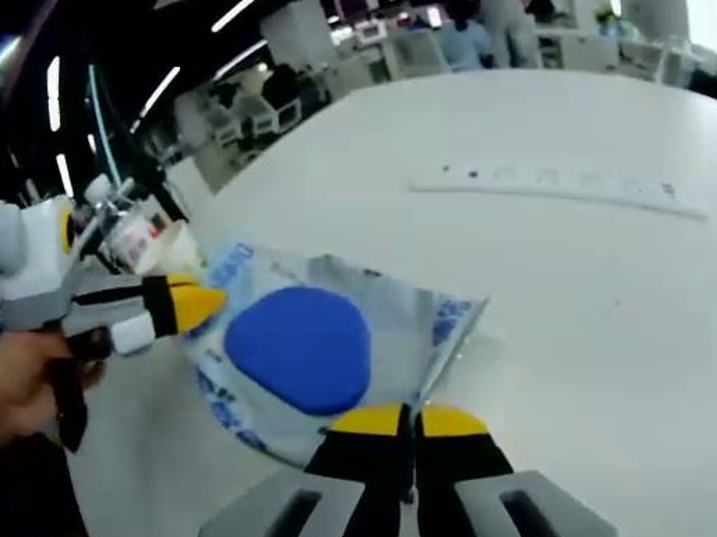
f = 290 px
[INFO] which farther the pouch near column 302, row 345 vs the flat white strip near column 560, row 191: the flat white strip
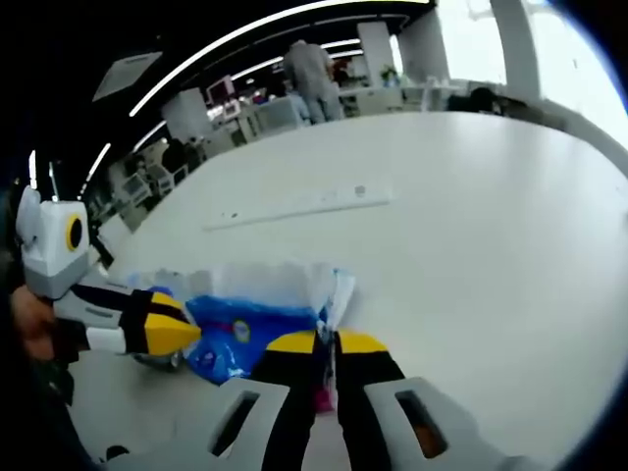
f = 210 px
[INFO] which farther the bag near column 240, row 325 vs the spot at column 174, row 110: the spot at column 174, row 110
